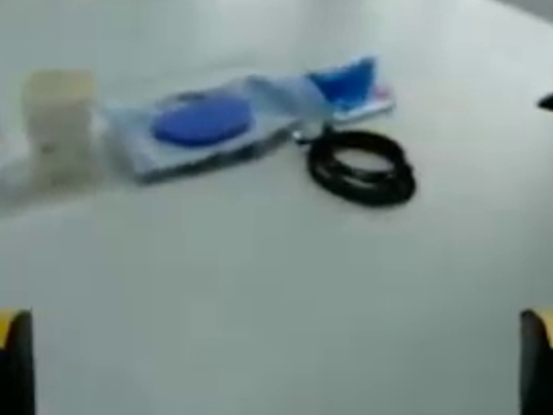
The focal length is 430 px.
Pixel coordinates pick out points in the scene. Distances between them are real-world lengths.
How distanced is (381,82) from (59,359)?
0.553 m

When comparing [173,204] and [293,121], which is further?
[293,121]

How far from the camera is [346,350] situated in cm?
26.8

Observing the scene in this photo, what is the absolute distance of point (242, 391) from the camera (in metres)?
0.237

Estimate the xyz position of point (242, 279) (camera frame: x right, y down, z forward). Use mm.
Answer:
(-23, 51, 303)

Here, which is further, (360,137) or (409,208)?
(360,137)

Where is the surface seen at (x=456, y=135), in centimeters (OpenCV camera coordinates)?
(23.3, -8.7, 51.9)

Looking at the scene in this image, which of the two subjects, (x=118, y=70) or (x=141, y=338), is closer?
(x=141, y=338)

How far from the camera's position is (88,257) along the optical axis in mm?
291

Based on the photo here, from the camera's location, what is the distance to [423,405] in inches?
9.42

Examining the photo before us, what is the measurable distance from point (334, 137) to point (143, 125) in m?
0.197

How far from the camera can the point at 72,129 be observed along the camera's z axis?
32.1 centimetres

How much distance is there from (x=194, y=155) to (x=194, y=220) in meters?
0.076

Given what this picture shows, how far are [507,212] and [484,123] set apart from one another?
212mm

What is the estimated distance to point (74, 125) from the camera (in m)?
0.319

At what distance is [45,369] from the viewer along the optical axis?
0.718ft

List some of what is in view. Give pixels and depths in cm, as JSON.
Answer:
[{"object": "blue disc", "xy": [200, 123], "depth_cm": 42.6}, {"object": "pale cup", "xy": [59, 123], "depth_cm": 30.8}]

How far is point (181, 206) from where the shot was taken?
350 millimetres
